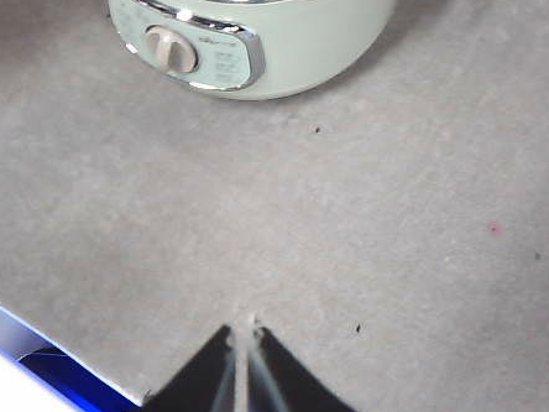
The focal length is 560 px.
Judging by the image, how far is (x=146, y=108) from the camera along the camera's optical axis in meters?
0.477

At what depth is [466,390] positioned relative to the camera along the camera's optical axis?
15.97 inches

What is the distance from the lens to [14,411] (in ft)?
1.303

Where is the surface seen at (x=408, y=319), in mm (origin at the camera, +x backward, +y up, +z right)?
(-422, -86, 101)

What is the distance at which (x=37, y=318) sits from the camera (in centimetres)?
41.4

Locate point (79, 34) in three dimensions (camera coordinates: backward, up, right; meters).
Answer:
(-0.498, 0.153, -0.174)

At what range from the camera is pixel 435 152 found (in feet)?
1.537

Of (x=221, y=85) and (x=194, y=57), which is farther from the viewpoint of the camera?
(x=221, y=85)

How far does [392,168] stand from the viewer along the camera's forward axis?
463 mm

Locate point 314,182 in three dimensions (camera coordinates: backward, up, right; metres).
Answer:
(-0.458, 0.019, 0.033)

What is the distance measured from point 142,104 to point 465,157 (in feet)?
0.896

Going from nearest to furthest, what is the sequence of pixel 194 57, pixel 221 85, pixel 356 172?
pixel 194 57 < pixel 221 85 < pixel 356 172

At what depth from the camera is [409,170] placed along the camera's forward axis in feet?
1.520

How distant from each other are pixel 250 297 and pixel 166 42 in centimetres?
19.5

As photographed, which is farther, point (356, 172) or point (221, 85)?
point (356, 172)

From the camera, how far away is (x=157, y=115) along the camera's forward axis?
0.475 metres

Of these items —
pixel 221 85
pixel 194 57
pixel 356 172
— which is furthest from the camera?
pixel 356 172

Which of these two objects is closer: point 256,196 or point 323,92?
point 256,196

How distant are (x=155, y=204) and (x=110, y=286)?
2.92 inches

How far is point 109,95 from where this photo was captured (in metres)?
0.479

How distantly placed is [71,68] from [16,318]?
0.718 feet

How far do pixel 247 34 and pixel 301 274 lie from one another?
18.1cm

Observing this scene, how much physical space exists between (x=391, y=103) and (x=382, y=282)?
15.6cm
